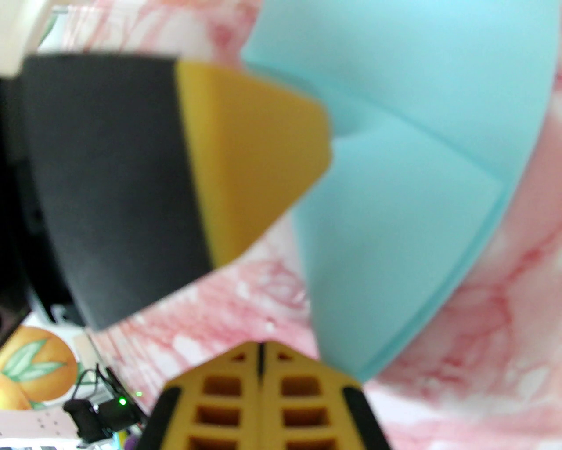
**Question:** How much further from the camera does point (167,30) appear to be than point (259,371)? Answer in a sentence.
**Answer:** Point (167,30) is 5.8 centimetres farther back.

**Question:** How much further from the camera does point (280,74) appear to be than point (311,168)? Answer in a sentence.
**Answer:** Point (280,74) is 2.7 centimetres farther back.

**Question:** So how far away from us is point (265,326) in this picture? Tell me briefly.
**Answer:** Somewhere near 11.6 centimetres.

**Question:** How far from the camera would you say point (376,177) is? Tell me briefly.
**Answer:** Maybe 7.5 centimetres.

**Question:** More than 10 centimetres between the camera and point (430,132)? Return a boolean.
**Answer:** false

**Question:** Find the distance between point (280,74) and point (311,168). Tell me briefly.
**Answer:** About 4.5 centimetres, straight-line.

**Question:** Checking: how far is point (259,371) from point (376,177)? Tell me briefly.
**Answer:** 6.1 centimetres

